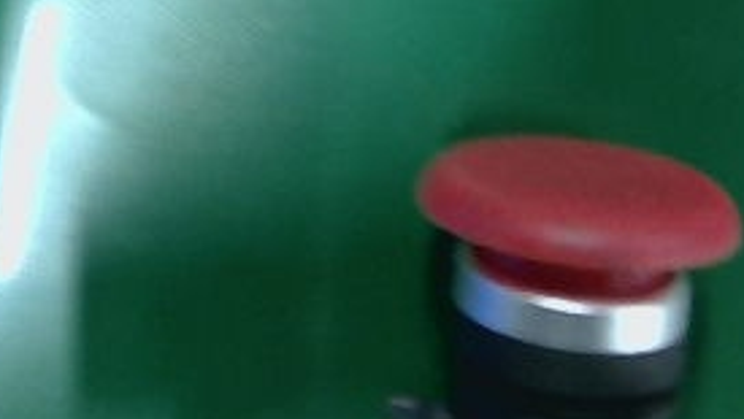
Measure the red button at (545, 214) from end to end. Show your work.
Real size: about 4.4 cm
Edges: (421, 201), (738, 235)
Apparent size = sqrt((738 - 421)^2 + (235 - 201)^2) = 319 px
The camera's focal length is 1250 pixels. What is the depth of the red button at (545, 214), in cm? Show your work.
Depth = focal length * real size / apparent size = 1250 * 4.4 / 319 = 17.2 cm
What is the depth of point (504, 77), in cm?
17.6
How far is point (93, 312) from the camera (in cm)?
18.0
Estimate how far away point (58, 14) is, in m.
0.174
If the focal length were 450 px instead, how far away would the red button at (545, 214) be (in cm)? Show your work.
Depth = focal length * real size / apparent size = 450 * 4.4 / 319 = 6.2 cm
